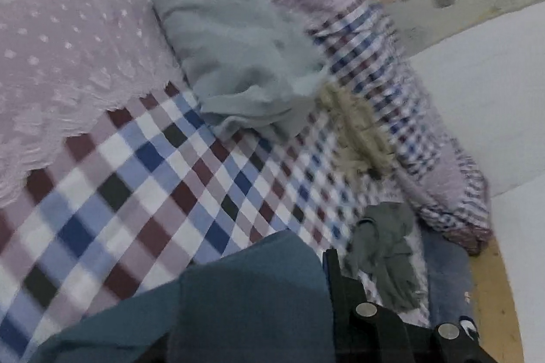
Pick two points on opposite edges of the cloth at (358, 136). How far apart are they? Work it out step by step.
True size ≈ 23.2 cm
Endpoints: (344, 89), (370, 172)
Size in the image = √((370 - 344)² + (172 - 89)²) = 87 px
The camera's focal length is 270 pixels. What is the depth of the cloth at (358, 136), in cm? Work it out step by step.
Distance from the camera = focal length · true size / size in the image = 270 · 23.2 / 87 = 72.0 cm
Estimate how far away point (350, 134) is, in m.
0.650
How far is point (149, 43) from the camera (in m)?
0.249
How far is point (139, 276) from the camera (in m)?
0.162
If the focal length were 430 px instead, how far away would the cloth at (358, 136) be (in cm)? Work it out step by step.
Distance from the camera = focal length · true size / size in the image = 430 · 23.2 / 87 = 114.7 cm
